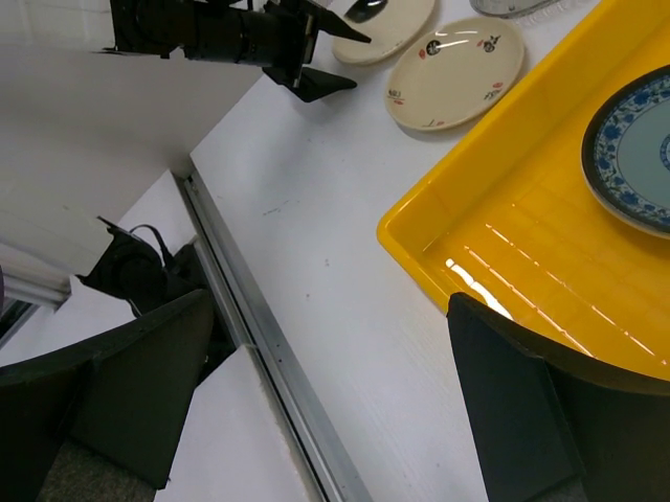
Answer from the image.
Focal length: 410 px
Which would the camera see as farther away: the spot at (335,48) or the spot at (503,214)?
spot at (335,48)
From the camera, how far is the spot at (16,272) in mm? No need to be exact. Leave out the unit.
642
I'd like the distance from the camera to the spot at (147,286). Answer in mm. No need to be exact. Leave out the unit.
427
What distance separates the spot at (36,97) from the camera in mm? No need to be exact. Leave out the unit.
553
